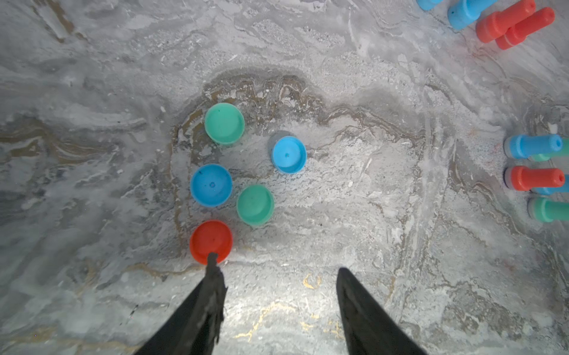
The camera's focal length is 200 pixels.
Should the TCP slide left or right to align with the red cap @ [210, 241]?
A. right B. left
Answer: B. left
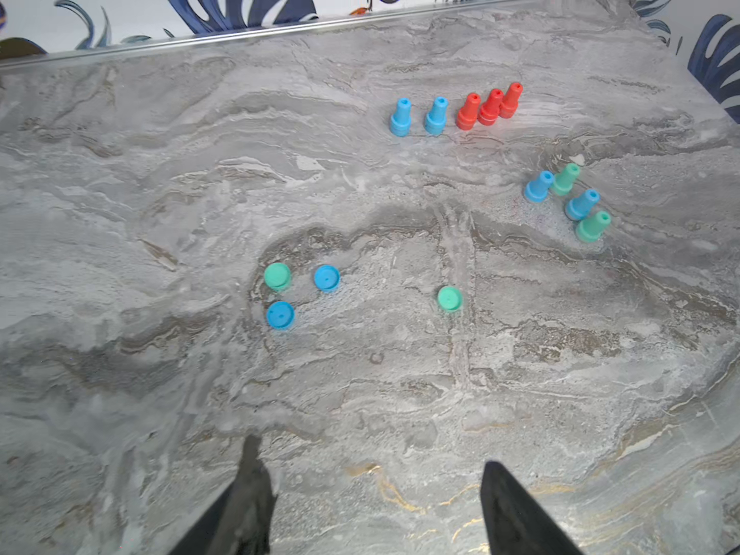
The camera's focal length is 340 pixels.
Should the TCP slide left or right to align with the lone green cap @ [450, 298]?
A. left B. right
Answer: B. right
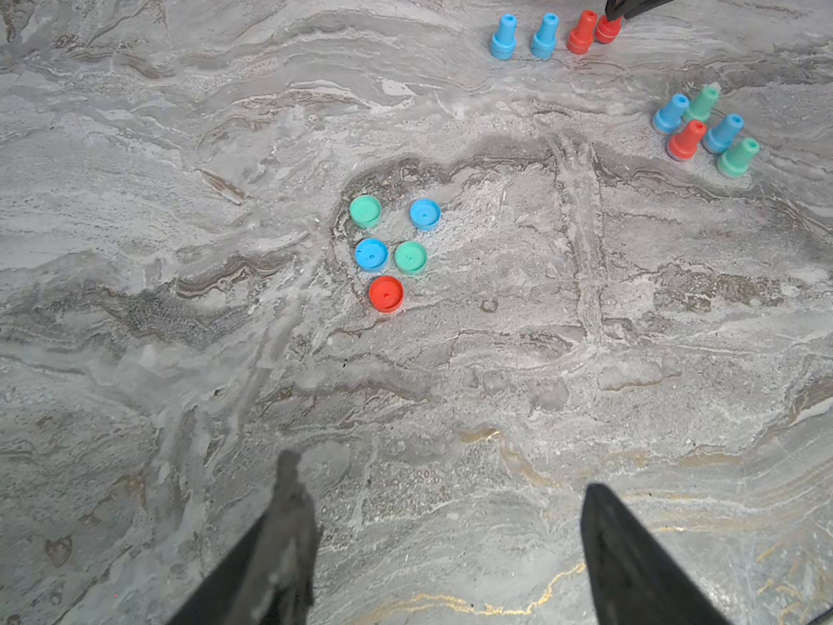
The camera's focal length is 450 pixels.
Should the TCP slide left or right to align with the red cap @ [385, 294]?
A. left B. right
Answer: A. left
